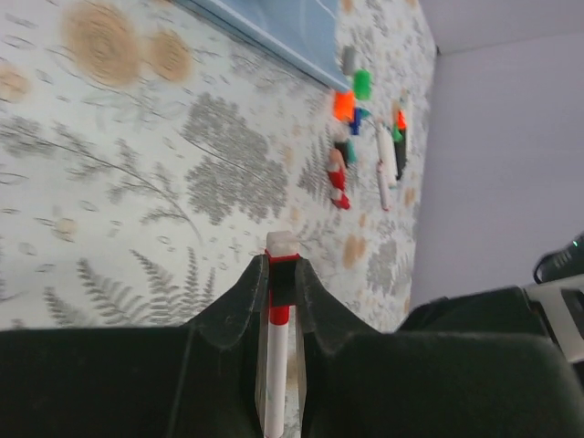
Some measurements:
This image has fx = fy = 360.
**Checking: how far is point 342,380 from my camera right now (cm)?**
approximately 4.6 centimeters

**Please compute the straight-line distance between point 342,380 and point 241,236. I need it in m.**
approximately 0.241 meters

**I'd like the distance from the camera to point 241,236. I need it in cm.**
approximately 28.3 centimeters

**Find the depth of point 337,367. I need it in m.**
approximately 0.045 meters

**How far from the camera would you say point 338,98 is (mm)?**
approximately 397 millimeters

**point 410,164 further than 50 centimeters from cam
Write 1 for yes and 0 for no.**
1

